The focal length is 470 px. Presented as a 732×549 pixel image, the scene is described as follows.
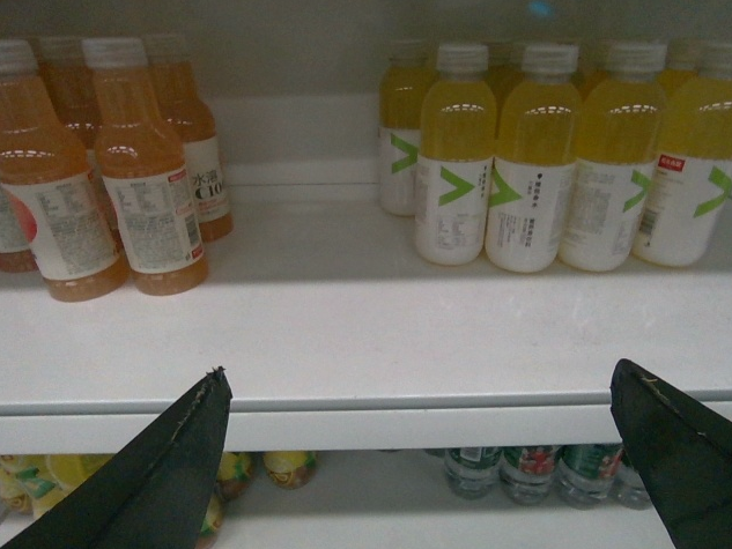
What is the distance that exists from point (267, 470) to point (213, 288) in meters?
0.269

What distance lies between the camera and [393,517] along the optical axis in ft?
1.740

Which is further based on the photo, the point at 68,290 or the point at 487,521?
the point at 487,521

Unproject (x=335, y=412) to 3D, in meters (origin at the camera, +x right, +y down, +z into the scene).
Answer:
(-0.019, 0.088, 0.294)

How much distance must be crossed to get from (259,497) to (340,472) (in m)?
0.102

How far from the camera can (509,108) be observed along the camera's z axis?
37.5 centimetres

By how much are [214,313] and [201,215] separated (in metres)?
0.145

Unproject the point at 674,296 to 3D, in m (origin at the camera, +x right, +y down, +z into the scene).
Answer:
(0.263, 0.019, 0.388)

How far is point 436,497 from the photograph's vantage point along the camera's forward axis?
551 millimetres

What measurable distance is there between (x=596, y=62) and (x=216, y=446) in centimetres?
40.9

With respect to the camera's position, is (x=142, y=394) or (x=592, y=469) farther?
(x=592, y=469)

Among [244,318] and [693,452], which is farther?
[244,318]

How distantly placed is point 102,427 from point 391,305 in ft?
0.732

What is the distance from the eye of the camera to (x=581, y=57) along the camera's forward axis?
1.258ft

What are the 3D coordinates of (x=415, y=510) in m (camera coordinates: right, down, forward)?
(0.059, 0.278, 0.537)

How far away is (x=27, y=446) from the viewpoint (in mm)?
307

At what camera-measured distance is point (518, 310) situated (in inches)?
14.79

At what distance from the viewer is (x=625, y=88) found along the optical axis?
358mm

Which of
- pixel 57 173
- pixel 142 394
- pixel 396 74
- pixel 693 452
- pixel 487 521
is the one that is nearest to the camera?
pixel 693 452

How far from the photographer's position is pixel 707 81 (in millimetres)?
367

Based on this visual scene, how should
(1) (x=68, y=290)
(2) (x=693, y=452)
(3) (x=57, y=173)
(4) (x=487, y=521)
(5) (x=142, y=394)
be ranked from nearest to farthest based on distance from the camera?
(2) (x=693, y=452)
(5) (x=142, y=394)
(3) (x=57, y=173)
(1) (x=68, y=290)
(4) (x=487, y=521)

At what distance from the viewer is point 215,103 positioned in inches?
21.21

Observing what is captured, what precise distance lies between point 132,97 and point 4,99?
8.5 cm
